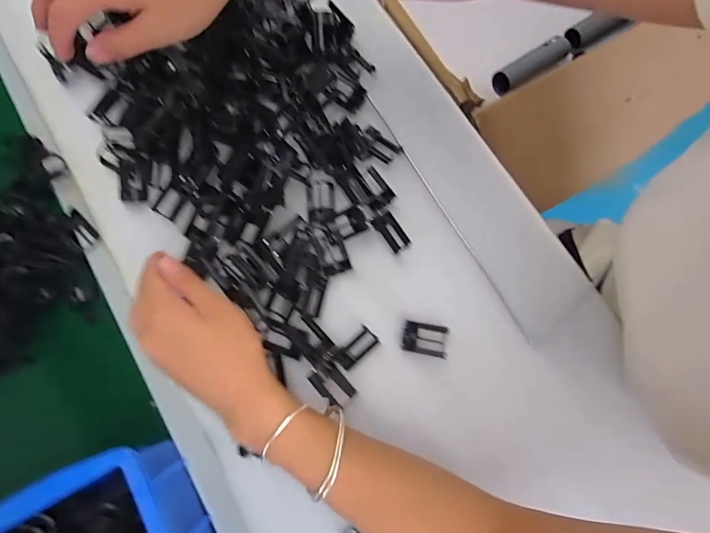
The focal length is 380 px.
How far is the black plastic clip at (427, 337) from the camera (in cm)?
36.9
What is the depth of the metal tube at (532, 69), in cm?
58.8
